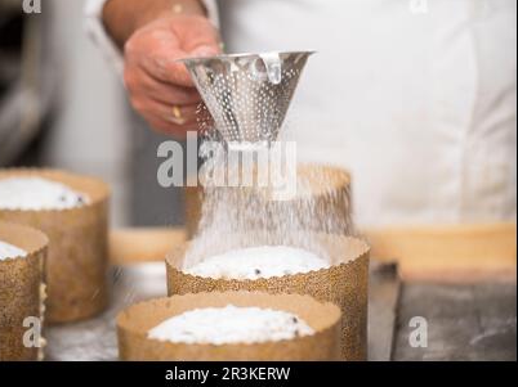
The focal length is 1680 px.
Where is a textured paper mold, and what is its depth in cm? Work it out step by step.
Position in the image: (236, 351)
Edges: (117, 331), (339, 328)
Size in pixels = √((339 − 117)² + (331 − 328)²) = 222 px
True size ≈ 17.7 cm
Depth = focal length × true size ÷ size in pixels = 1680 × 17.7 ÷ 222 = 133.9 cm
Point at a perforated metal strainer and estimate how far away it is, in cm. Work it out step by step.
Position in the image: (248, 91)
Edges: (202, 98), (295, 85)
Size in pixels = √((295 − 202)² + (98 − 85)²) = 94 px
True size ≈ 8.6 cm
Depth = focal length × true size ÷ size in pixels = 1680 × 8.6 ÷ 94 = 153.7 cm
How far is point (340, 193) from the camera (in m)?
1.851
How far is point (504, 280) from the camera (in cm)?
195.2
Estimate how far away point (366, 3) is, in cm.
219.5
